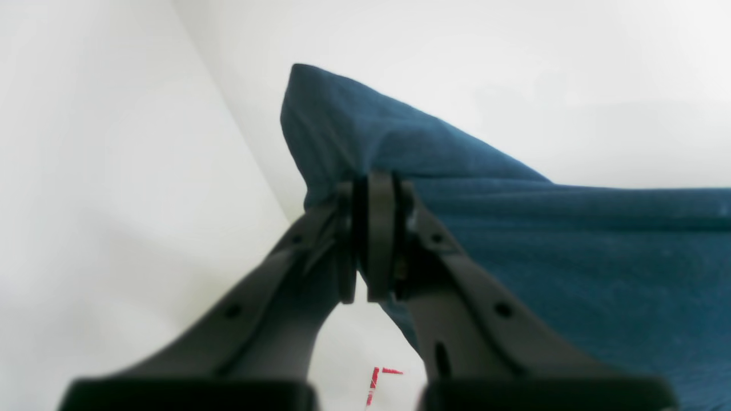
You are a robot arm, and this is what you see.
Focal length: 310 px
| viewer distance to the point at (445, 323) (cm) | 7.4 |
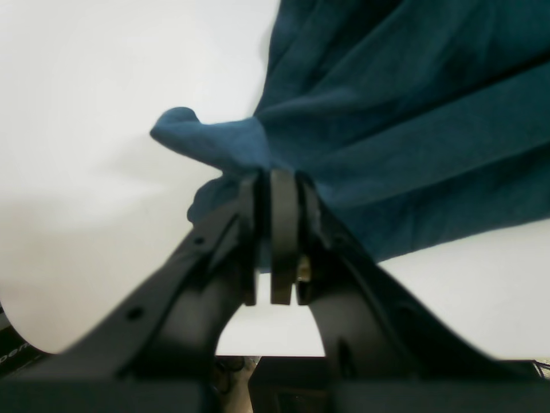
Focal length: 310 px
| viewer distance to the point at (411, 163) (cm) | 13.7 |
